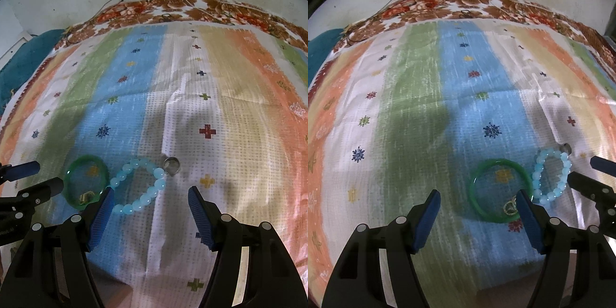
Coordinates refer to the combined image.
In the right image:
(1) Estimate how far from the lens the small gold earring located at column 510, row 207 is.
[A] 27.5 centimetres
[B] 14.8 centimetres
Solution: B
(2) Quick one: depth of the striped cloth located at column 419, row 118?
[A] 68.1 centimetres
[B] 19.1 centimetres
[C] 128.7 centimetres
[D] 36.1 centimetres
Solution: B
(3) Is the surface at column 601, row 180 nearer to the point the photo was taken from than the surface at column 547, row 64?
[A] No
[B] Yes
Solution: B
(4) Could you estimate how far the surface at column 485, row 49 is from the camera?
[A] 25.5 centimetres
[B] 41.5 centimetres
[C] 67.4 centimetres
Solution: A
